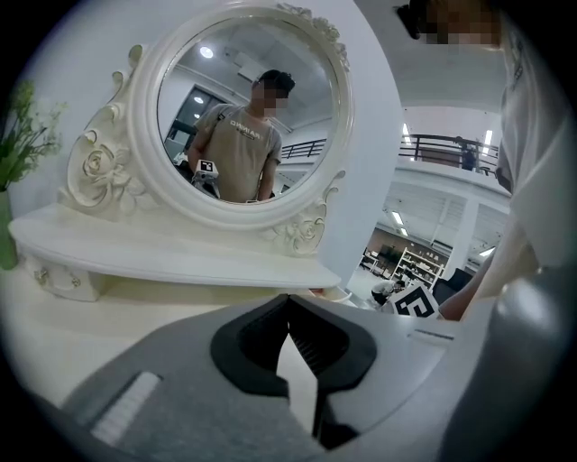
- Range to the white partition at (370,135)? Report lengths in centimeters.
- ~46.6 cm.
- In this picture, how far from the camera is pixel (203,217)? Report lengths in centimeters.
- ~23.8 cm.
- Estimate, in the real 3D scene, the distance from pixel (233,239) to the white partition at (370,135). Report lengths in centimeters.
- ~66.2 cm.
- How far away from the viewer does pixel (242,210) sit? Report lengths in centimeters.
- ~28.1 cm.
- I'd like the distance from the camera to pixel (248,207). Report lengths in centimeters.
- ~29.0 cm.
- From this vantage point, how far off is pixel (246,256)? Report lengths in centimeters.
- ~30.6 cm.
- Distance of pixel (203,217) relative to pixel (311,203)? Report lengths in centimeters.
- ~28.1 cm.
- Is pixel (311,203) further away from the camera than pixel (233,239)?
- Yes.
